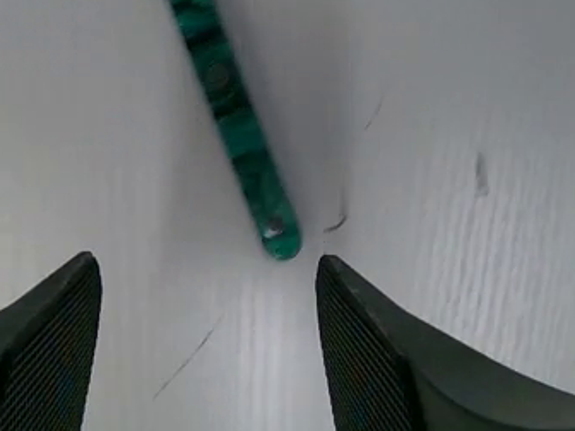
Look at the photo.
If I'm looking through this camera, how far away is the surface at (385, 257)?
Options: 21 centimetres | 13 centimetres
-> 21 centimetres
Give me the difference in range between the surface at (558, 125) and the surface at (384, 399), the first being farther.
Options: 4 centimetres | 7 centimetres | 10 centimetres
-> 10 centimetres
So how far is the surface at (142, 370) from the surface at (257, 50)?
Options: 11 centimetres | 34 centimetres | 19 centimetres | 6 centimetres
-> 11 centimetres
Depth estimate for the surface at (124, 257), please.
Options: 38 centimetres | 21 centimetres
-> 21 centimetres
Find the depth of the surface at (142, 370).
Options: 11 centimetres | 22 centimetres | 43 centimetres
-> 22 centimetres
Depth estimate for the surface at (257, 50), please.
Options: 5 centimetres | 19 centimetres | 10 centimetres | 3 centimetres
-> 19 centimetres
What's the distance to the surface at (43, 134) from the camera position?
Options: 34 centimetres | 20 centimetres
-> 20 centimetres
